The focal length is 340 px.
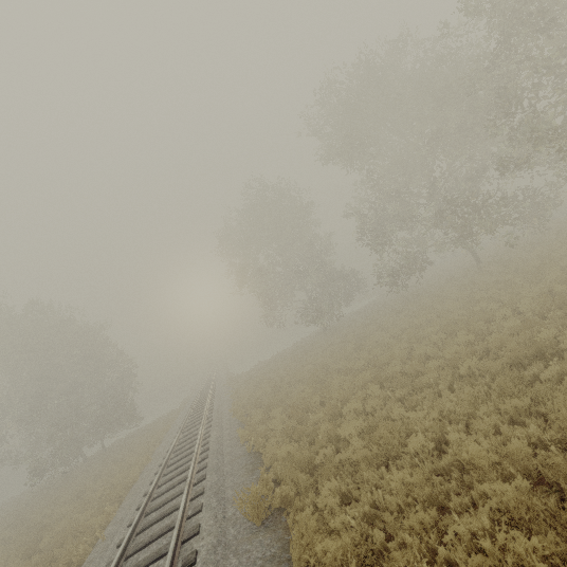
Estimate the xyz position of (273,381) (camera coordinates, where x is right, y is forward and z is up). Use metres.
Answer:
(-0.74, 24.13, -7.00)

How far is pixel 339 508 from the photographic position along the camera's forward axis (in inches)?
250

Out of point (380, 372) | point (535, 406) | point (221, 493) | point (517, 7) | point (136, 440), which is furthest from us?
point (136, 440)

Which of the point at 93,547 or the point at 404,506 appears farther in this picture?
the point at 93,547

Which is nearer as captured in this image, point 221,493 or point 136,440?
point 221,493

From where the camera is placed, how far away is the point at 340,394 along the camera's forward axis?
12.2 metres

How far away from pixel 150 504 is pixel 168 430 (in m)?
15.9

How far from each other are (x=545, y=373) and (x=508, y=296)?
788 cm

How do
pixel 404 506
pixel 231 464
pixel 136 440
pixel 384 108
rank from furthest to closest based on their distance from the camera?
pixel 136 440 > pixel 384 108 > pixel 231 464 > pixel 404 506

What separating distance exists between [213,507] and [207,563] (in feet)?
7.40

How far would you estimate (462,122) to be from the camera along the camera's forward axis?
19985 mm

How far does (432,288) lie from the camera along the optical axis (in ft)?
89.1

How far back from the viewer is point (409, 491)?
19.1 feet

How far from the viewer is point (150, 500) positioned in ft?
35.7

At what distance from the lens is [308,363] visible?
22512 mm

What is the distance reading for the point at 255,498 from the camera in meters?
6.88

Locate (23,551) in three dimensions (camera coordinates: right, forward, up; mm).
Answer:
(-10900, 13946, -11247)

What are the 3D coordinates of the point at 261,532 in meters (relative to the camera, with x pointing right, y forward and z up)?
(-0.43, 6.55, -4.85)

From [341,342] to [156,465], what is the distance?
43.9 ft

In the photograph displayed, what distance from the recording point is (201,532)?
7335 millimetres

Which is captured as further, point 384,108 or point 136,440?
point 136,440

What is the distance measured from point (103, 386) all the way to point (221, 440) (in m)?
26.8
